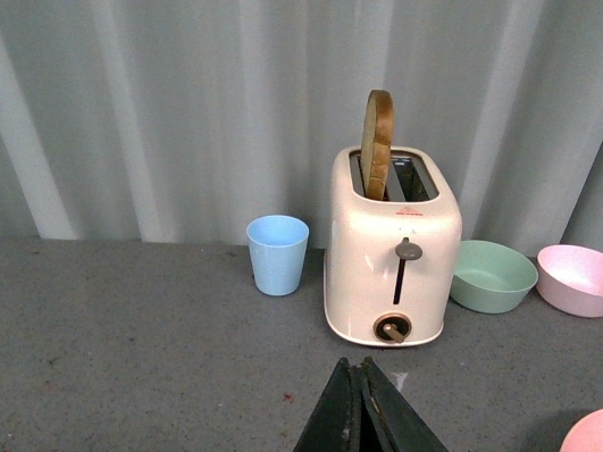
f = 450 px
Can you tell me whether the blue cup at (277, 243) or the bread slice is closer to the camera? bread slice
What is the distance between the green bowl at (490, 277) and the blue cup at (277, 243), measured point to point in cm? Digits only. 30.2
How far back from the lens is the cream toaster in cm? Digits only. 43.4
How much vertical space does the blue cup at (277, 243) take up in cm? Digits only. 8.2
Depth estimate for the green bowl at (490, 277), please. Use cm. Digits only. 63.6
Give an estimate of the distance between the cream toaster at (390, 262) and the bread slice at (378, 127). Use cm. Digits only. 13.6
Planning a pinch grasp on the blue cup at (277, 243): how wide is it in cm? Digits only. 6.4
